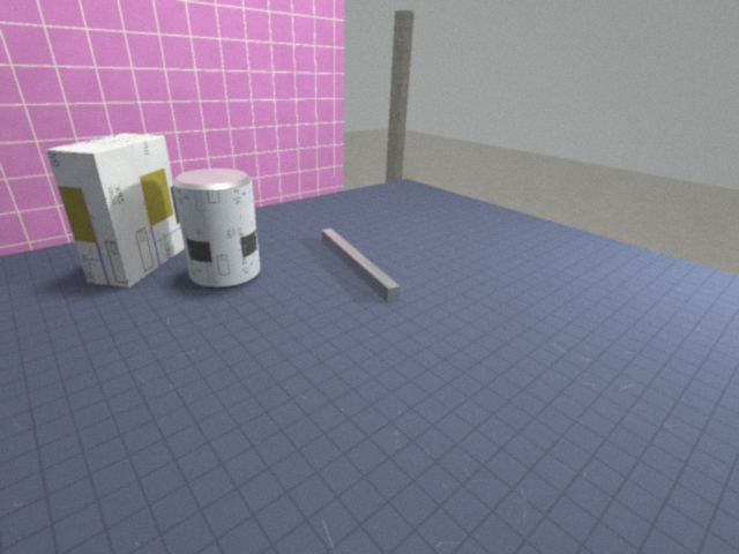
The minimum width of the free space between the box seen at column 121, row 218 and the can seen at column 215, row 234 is 4.4 centimetres.
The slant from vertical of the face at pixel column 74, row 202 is 0°.
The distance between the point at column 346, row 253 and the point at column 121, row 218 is 23.3 centimetres.
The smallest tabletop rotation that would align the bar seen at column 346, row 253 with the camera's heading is 29°.
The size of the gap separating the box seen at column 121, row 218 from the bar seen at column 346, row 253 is 17.3 centimetres.
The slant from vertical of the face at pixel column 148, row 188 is 0°.
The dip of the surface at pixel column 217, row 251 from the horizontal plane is 90°.
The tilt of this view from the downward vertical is 63°.
